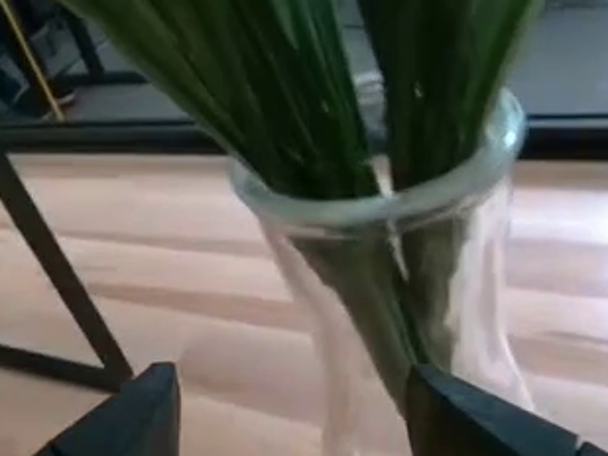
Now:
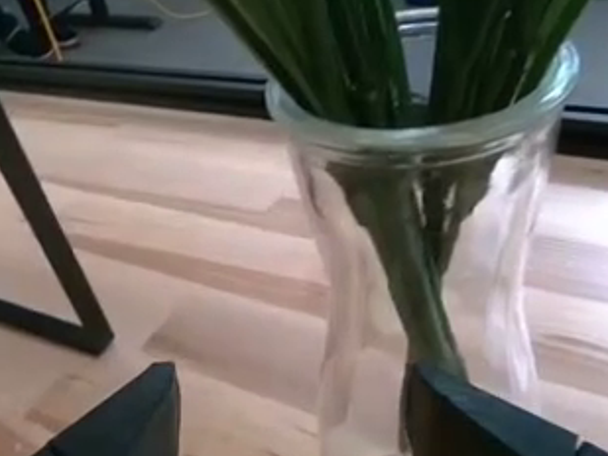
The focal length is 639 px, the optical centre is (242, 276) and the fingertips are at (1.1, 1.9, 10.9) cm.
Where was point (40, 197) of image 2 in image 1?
[55, 249]
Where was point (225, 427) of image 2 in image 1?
[247, 449]
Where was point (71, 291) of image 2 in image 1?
[90, 335]
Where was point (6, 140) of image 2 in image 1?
[21, 199]
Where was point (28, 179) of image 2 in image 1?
[43, 234]
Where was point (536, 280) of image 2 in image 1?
[530, 280]
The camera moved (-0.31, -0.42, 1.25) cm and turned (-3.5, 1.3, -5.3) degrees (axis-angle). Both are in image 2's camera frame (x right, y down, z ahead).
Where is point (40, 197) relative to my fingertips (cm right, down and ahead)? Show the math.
In image 1: (55, 249)
Lens distortion: small
With the camera's turn undone = (55, 249) rotated by (3.5, -1.3, 5.3) degrees = (43, 191)
Parallax in y = 191 - 197 = -6 px, too small to triangulate
Depth ≈ 22.2 cm
Right of the camera = (x - centre x) · depth / focal length = (40 - 242) · 22.2 / 639 = -7.0 cm
Down from the camera = (y - centre y) · depth / focal length = (197 - 276) · 22.2 / 639 = -2.7 cm
From the fingertips = (right, down, depth) - fingertips = (-7.0, -2.7, 22.2) - (1.1, 1.9, 10.9) = (-8.1, -4.6, 11.3) cm
Between the fingers? no
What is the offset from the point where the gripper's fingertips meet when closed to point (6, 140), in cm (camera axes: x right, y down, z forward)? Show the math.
In image 1: (21, 199)
Lens distortion: small
With the camera's turn undone = (21, 199) rotated by (3.5, -1.3, 5.3) degrees = (12, 137)
Parallax in x = 12 - 6 = 6 px, too small to triangulate
Depth ≈ 20.4 cm
Right of the camera = (x - centre x) · depth / focal length = (6 - 242) · 20.4 / 639 = -7.5 cm
Down from the camera = (y - centre y) · depth / focal length = (140 - 276) · 20.4 / 639 = -4.3 cm
From the fingertips = (right, down, depth) - fingertips = (-7.5, -4.3, 20.4) - (1.1, 1.9, 10.9) = (-8.6, -6.2, 9.5) cm
Between the fingers? no
